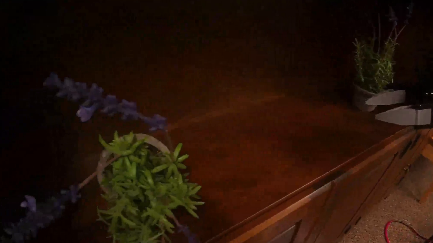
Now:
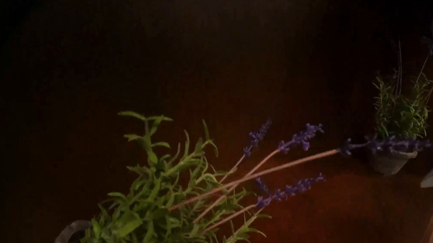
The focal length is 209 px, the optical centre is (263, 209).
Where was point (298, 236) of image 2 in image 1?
[289, 133]
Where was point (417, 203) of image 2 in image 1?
[379, 129]
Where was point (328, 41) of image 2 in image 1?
[326, 10]
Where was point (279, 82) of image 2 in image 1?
[288, 37]
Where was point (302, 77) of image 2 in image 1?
[305, 34]
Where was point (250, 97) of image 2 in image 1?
[268, 45]
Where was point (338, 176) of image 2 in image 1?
[326, 107]
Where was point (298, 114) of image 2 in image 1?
[301, 60]
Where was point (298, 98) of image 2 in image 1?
[302, 49]
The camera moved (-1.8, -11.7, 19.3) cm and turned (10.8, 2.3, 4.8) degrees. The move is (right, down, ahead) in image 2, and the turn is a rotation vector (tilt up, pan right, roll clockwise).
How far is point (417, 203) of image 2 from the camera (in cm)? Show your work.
In image 1: (379, 129)
Lens distortion: too large to triangulate
Estimated depth ≈ 34.3 cm
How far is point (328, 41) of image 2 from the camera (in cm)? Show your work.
In image 1: (326, 10)
Lens distortion: too large to triangulate
Estimated depth ≈ 33.6 cm
